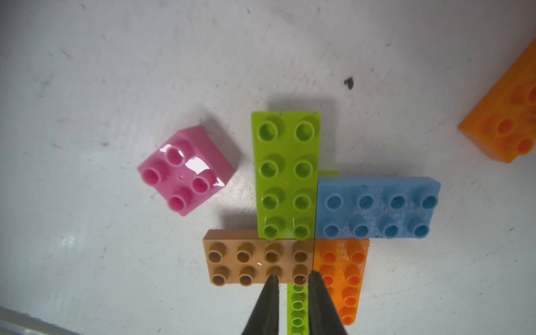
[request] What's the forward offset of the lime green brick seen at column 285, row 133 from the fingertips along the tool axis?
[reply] About 19 millimetres
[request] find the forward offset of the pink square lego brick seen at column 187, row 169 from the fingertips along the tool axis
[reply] About 19 millimetres
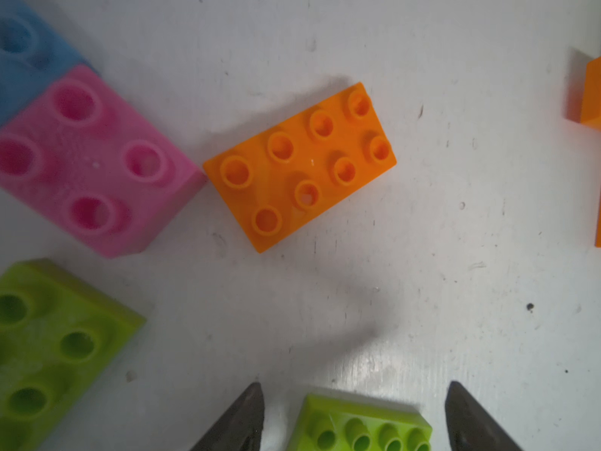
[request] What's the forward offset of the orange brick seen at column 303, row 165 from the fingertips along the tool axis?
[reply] About 28 millimetres
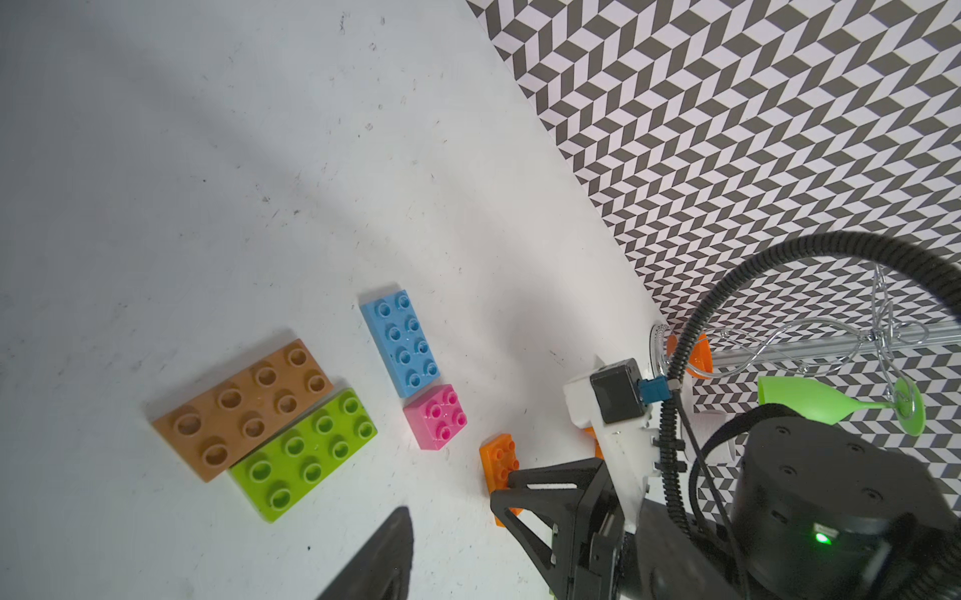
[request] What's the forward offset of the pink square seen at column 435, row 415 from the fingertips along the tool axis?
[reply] About 118 millimetres
